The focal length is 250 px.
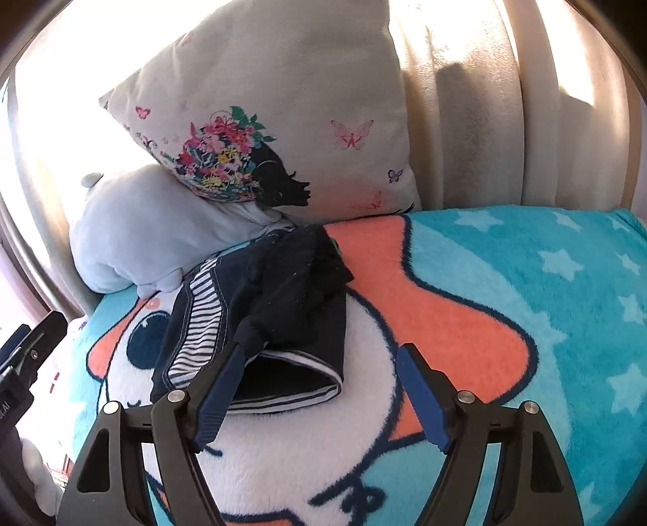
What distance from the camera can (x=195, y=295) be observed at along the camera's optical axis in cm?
21.0

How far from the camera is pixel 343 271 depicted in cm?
20.2

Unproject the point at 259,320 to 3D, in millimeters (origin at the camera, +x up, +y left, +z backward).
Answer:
(-26, 38, -150)

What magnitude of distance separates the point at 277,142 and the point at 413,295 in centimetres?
18.6

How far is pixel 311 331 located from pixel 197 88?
237 millimetres

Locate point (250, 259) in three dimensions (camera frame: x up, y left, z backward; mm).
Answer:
(14, 51, -181)

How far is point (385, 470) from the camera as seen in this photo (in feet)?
0.36

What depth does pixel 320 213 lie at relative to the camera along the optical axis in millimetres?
300

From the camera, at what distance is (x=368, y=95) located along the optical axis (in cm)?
17.3

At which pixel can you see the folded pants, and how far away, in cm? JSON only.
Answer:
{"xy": [258, 316], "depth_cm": 15.3}

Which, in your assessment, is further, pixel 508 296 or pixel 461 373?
pixel 508 296

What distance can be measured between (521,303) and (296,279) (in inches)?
7.52

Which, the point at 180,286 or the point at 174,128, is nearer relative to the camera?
the point at 174,128

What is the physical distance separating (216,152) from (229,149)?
0.053ft

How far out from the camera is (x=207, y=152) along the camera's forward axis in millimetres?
218

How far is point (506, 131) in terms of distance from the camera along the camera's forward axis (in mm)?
206

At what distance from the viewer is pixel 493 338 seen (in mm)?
153

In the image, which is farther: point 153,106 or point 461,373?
point 153,106
